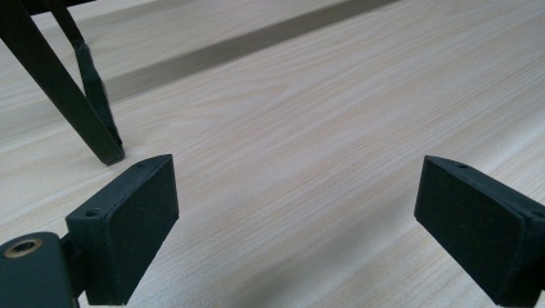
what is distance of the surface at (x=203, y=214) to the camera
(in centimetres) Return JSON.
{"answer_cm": 14.5}
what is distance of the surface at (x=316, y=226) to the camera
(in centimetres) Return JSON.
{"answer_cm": 13.8}
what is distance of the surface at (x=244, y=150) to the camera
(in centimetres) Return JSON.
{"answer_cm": 17.6}
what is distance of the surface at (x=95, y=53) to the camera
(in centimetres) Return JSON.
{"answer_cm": 27.5}
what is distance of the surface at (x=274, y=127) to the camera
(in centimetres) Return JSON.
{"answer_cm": 18.9}
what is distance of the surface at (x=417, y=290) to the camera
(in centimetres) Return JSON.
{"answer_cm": 11.6}
